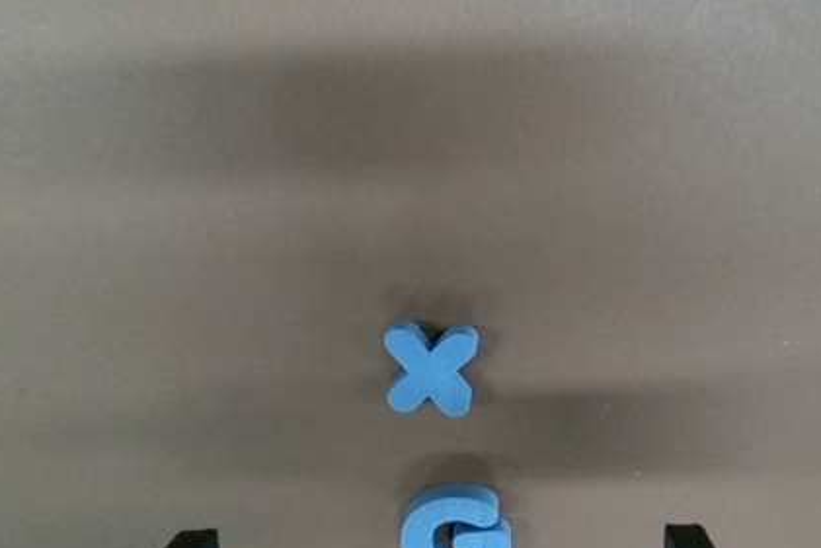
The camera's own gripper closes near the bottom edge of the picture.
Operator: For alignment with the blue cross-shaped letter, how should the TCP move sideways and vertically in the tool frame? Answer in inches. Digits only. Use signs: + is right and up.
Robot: [-0.2, 1.0]
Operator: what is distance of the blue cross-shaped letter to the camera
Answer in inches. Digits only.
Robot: 7.9
